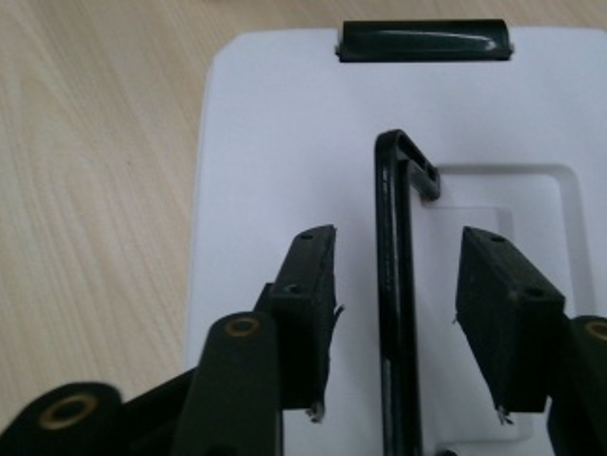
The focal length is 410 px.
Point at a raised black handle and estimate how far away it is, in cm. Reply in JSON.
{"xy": [391, 285], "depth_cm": 10.5}
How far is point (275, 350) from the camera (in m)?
0.063
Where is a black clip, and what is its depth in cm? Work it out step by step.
Position in the image: (423, 40)
Endpoints: (340, 40), (509, 40)
Apparent span = 509 - 340 = 169 px
Physical span: about 6.7 cm
Distance from the camera = focal length * physical span / apparent span = 410 * 6.7 / 169 = 16.3 cm
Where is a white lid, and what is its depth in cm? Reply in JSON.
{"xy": [277, 143], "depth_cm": 15.5}
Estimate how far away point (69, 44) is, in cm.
19.5
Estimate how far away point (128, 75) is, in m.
0.192
